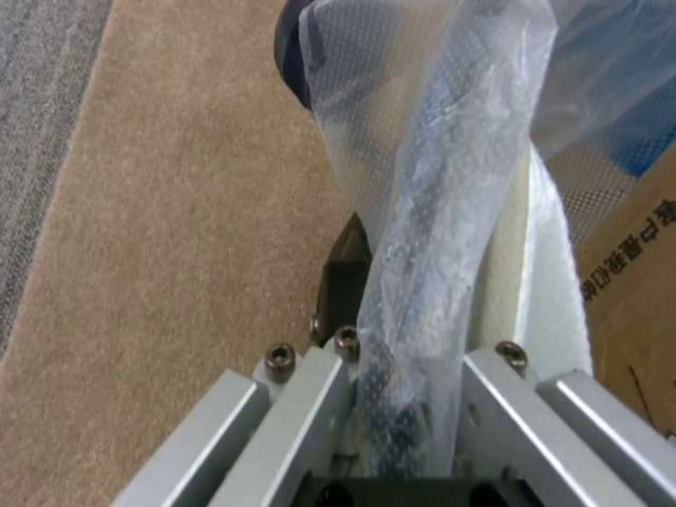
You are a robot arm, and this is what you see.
(1) In the actual world, the surface at (144,198) is how far from the surface at (209,223)? Measure in mm.
Solution: Approx. 77 mm
(2) In the actual world, the surface at (92,398) is how far from the surface at (109,209)? Measure in mm.
Solution: Approx. 152 mm
(3) In the actual world, the surface at (104,158) is how far from the surface at (166,246)? Measure in mm.
Solution: Approx. 116 mm
(4) What is the depth value of the surface at (104,158)? Measure in mm.
Solution: Approx. 393 mm
(5) Does the surface at (209,223) or the surface at (92,398) sit farther from the camera?
Solution: The surface at (209,223)
(6) I want to know how far the surface at (109,209) is from the camera. Measure in mm.
Solution: Approx. 376 mm
